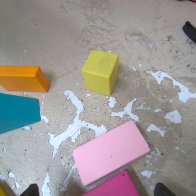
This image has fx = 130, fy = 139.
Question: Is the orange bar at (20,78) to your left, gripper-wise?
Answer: Yep.

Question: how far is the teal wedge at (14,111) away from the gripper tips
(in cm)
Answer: The fingertips are 10.7 cm from the teal wedge at (14,111).

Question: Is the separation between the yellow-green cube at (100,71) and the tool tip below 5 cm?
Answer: Nope.

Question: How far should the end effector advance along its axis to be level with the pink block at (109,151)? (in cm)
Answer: About 2.4 cm.

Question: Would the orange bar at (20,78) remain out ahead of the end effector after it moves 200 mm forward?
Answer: Nope.

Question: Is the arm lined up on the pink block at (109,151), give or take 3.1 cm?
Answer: Yep.

